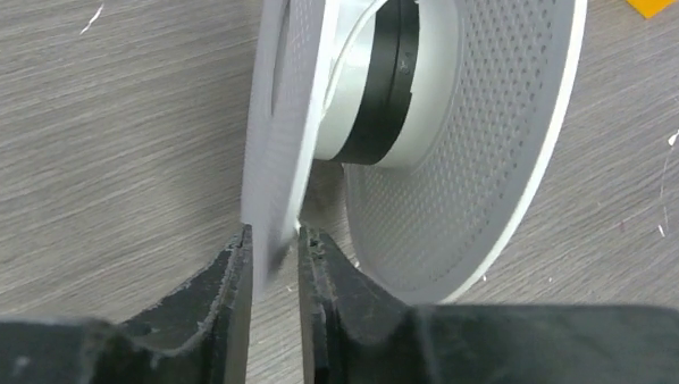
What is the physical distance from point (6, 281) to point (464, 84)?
23.2cm

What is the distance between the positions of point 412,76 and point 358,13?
1.20 inches

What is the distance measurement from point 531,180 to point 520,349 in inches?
4.59

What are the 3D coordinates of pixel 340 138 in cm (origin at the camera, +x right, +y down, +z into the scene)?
(0.0, -2.1, 19.5)

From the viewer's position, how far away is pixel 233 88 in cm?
30.2

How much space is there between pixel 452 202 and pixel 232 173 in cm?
15.2

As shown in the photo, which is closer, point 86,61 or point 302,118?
point 302,118

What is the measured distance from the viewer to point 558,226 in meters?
0.35

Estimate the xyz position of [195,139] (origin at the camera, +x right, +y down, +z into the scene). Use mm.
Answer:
(-86, -31, 284)

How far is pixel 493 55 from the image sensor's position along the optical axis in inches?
6.49

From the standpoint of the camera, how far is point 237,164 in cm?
28.9

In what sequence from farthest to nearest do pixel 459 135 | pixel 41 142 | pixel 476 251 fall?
1. pixel 41 142
2. pixel 459 135
3. pixel 476 251

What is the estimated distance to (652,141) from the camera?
0.41m

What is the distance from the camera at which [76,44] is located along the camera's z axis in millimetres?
276

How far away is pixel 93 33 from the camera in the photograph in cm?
28.2

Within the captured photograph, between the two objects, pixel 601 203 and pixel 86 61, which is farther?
pixel 601 203

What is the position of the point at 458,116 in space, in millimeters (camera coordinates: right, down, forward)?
(42, -27, 179)

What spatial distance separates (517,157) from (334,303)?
86mm

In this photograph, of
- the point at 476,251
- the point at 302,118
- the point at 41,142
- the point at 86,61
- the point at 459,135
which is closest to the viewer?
the point at 302,118

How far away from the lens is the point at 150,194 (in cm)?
26.6

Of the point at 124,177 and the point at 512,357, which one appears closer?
the point at 512,357

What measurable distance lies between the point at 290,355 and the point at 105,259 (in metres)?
0.11

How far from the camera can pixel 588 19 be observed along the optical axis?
1.413 feet
